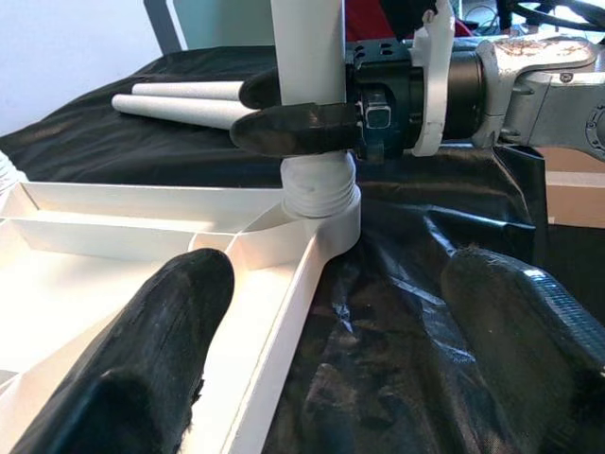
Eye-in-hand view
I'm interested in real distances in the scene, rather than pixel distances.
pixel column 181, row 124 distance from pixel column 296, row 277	39.7 centimeters
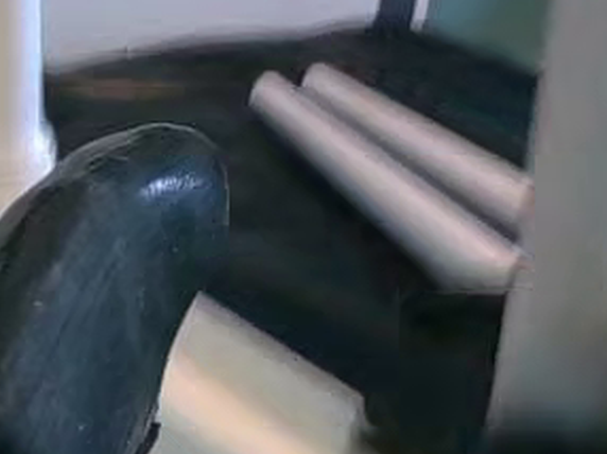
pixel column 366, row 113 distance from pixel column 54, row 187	63.7 centimeters
